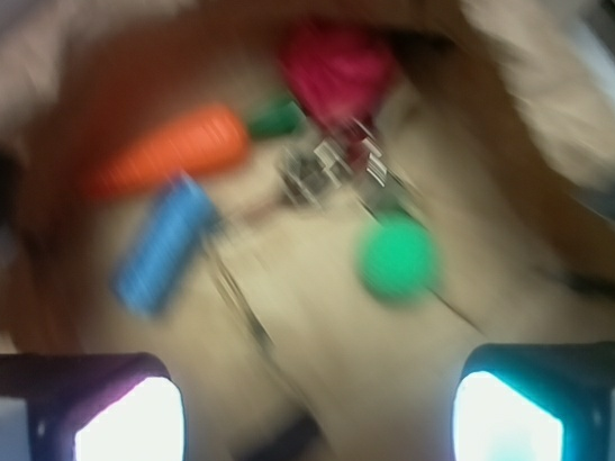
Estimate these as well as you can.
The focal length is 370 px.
Camera distance of the blue sponge at (164, 246)? In centimetres, please. Answer in JSON. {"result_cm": 20.3}
Please give distance of the blue sponge at (164, 246) from the surface at (404, 186). In centimetres, please. Answer in JSON. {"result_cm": 14.0}
What's the distance from my viewpoint to the surface at (351, 287)? In centimetres, please. Answer in JSON. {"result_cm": 20.9}
need distance the surface at (318, 92) to the surface at (325, 174)
In centimetres, please. Answer in JSON. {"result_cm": 4.5}
